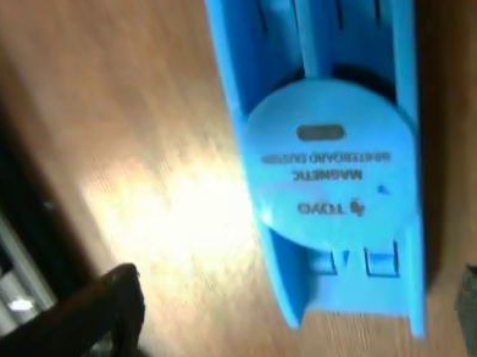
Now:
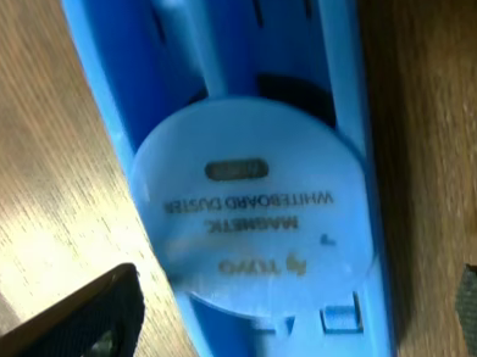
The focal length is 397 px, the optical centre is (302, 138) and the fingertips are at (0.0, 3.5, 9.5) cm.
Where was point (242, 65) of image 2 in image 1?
[328, 55]
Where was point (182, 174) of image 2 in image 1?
[279, 135]
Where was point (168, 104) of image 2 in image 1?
[267, 83]
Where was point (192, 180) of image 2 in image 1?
[286, 139]
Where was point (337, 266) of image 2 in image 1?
[388, 211]
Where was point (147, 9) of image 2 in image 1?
[257, 12]
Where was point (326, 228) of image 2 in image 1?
[383, 181]
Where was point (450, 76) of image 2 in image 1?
out of view
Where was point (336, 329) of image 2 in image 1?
[377, 273]
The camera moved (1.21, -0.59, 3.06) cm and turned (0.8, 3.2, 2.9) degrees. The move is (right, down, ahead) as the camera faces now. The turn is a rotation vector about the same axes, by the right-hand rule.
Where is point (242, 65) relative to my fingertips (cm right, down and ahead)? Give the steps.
In image 1: (328, 55)
Lens distortion: small
Without the rotation = (328, 55) rotated by (-0.8, -3.2, -2.9) degrees = (302, 60)
Shift in x = 302 - 242 = 60 px
Pixels from centre = 302 - 302 = 0 px
Depth = (focal length * move right - pixels from centre * move ahead) / shift = (397 * 1.21 - 0 * 3.06) / 60 = (480.37 - 0) / 60 = 480.37 / 60 = 8.0 cm
Right of the camera = (x - centre x) * depth / focal length = (242 - 302) * 8.0 / 397 = -1.2 cm
Down from the camera = (y - centre y) * depth / focal length = (65 - 138) * 8.0 / 397 = -1.5 cm
Offset = (right, down, depth) - fingertips = (-1.2, -1.5, 8.0) - (0.0, 3.5, 9.5) = (-1.2, -5.0, -1.5) cm
Between the fingers? no
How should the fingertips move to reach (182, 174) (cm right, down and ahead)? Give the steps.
In image 1: (279, 135)
Lens distortion: small
Without the rotation = (279, 135) rotated by (-0.8, -3.2, -2.9) degrees = (257, 142)
Shift in x = 257 - 182 = 75 px
Pixels from centre = 257 - 302 = -45 px
Depth = (focal length * move right - pixels from centre * move ahead) / shift = (397 * 1.21 - (-45) * 3.06) / 75 = (480.37 - (-137.7)) / 75 = 618.07 / 75 = 8.2 cm
Right of the camera = (x - centre x) * depth / focal length = (182 - 302) * 8.2 / 397 = -2.5 cm
Down from the camera = (y - centre y) * depth / focal length = (174 - 138) * 8.2 / 397 = 0.7 cm
Offset = (right, down, depth) - fingertips = (-2.5, 0.7, 8.2) - (0.0, 3.5, 9.5) = (-2.5, -2.8, -1.3) cm
Between the fingers? no
